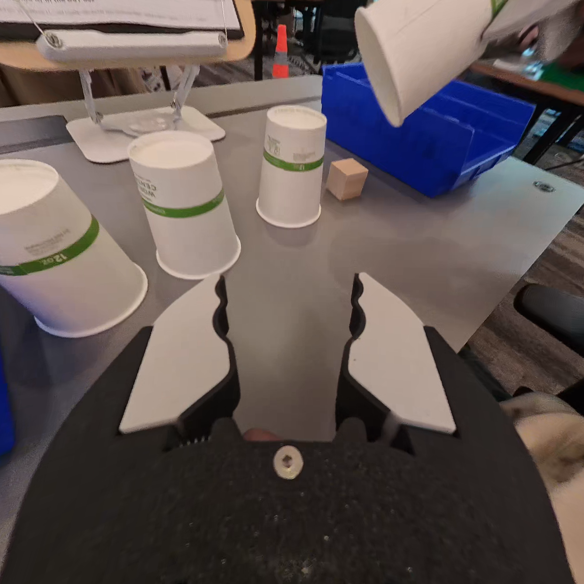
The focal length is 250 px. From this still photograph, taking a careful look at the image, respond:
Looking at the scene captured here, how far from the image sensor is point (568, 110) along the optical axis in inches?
44.27

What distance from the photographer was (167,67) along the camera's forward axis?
5.905ft

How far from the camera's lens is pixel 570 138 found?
255.4 cm

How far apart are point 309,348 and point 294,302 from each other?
0.164 ft

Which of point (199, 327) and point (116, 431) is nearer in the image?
point (116, 431)

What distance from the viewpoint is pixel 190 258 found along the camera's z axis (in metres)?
0.233

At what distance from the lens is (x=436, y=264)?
0.977ft

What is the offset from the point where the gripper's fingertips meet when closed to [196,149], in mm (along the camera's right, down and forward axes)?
(-74, -102, 49)

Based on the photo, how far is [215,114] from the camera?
20.04 inches

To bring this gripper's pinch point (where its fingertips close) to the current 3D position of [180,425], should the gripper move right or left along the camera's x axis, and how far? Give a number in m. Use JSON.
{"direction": "left", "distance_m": 0.026}

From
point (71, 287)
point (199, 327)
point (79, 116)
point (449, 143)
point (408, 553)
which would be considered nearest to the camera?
point (408, 553)

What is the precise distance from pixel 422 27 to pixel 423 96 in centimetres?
4.2

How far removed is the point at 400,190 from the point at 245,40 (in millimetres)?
323

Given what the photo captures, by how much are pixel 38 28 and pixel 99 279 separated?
0.914 ft

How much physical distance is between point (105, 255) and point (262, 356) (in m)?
0.146

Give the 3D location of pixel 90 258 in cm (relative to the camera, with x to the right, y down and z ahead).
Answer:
(-14.5, -2.4, 17.6)

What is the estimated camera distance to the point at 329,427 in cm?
18.2

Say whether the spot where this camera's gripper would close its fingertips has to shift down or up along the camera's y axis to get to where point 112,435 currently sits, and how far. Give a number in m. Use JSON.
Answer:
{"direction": "down", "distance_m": 0.043}

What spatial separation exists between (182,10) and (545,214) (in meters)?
0.594

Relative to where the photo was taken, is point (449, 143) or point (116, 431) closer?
point (116, 431)

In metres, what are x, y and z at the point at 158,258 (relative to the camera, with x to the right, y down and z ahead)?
(-0.141, -0.035, 0.258)

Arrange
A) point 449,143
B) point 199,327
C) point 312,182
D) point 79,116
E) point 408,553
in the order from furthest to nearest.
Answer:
point 79,116, point 449,143, point 312,182, point 199,327, point 408,553

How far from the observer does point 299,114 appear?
0.856ft

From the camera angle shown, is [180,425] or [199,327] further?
[199,327]

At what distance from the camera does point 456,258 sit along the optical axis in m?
0.308

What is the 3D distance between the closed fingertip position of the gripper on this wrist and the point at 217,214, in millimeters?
117

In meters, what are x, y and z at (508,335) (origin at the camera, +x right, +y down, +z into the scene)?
(0.996, 0.201, 1.128)
